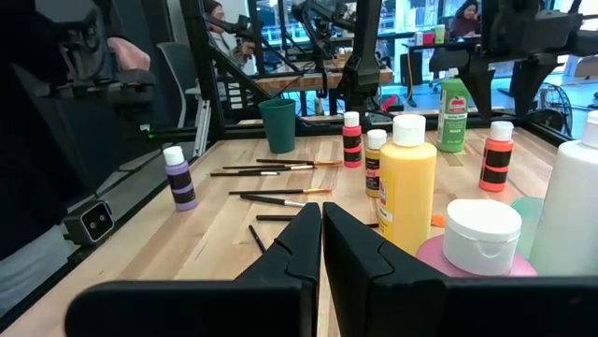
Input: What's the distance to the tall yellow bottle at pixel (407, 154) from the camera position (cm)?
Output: 25.9 cm, roughly.
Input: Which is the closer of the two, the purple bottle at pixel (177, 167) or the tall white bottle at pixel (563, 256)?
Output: The tall white bottle is closer to the camera.
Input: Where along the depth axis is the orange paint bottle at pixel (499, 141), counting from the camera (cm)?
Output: 42.0 cm from the camera.
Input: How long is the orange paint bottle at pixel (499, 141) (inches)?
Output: around 4.1 in
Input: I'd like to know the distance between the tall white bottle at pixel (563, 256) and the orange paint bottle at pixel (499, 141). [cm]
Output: Somewhere around 21.0 cm.
